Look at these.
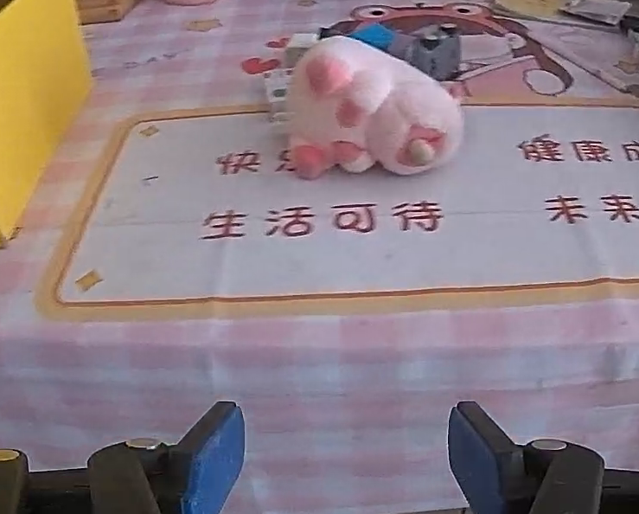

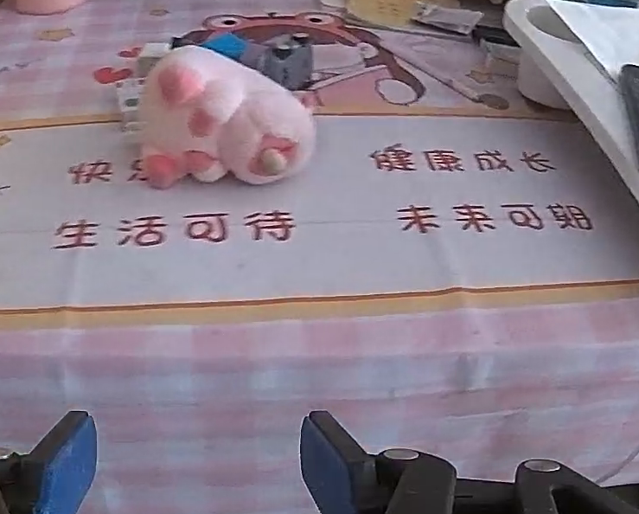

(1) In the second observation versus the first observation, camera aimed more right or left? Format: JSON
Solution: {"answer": "right"}
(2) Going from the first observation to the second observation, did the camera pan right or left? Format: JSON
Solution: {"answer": "right"}
